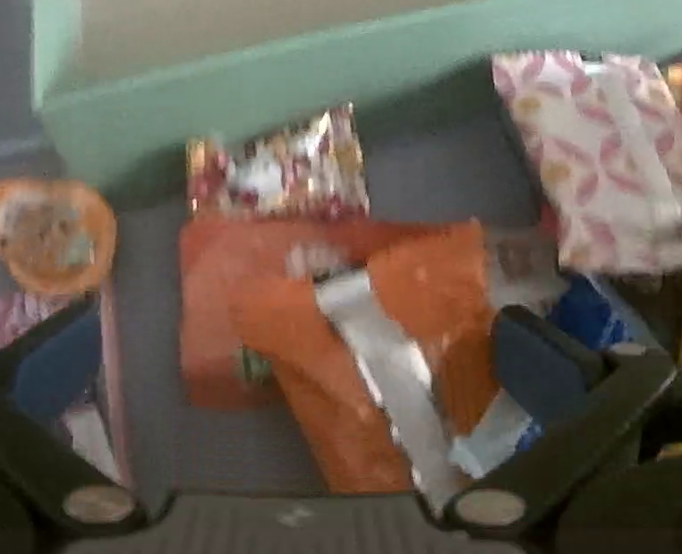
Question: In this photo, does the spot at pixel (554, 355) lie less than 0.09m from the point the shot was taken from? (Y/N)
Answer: N

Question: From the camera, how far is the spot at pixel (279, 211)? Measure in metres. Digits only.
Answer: 0.198

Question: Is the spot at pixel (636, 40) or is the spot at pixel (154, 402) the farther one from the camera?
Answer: spot at pixel (636, 40)

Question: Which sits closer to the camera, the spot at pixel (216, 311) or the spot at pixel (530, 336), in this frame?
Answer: spot at pixel (530, 336)

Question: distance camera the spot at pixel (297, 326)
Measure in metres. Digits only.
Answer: 0.168

